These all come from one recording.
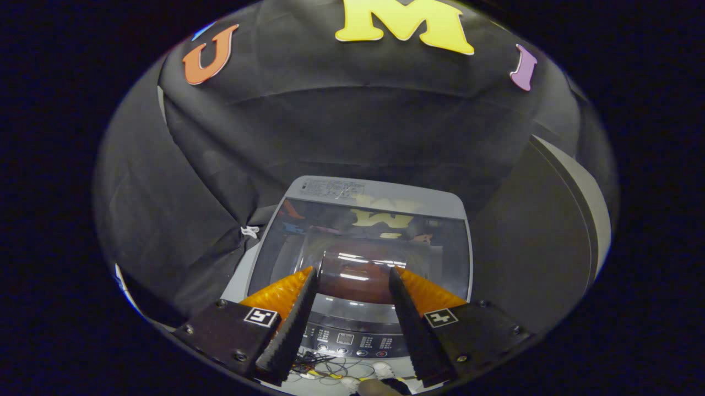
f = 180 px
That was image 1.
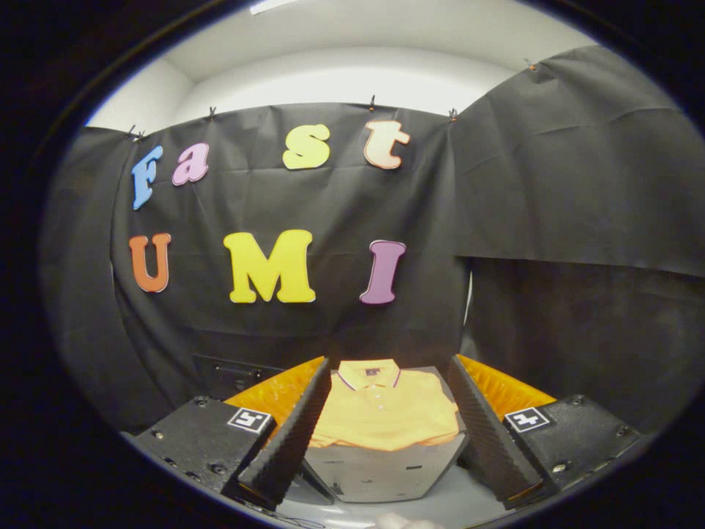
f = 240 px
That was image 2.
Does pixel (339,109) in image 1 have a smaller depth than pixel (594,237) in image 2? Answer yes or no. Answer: no
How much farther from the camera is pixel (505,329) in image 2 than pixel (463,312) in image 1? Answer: 0.585 m
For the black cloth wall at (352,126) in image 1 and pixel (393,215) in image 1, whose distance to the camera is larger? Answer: the black cloth wall at (352,126) in image 1
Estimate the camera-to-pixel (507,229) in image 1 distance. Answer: 0.220 m
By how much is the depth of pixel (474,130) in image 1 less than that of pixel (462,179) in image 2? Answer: 0.347 m
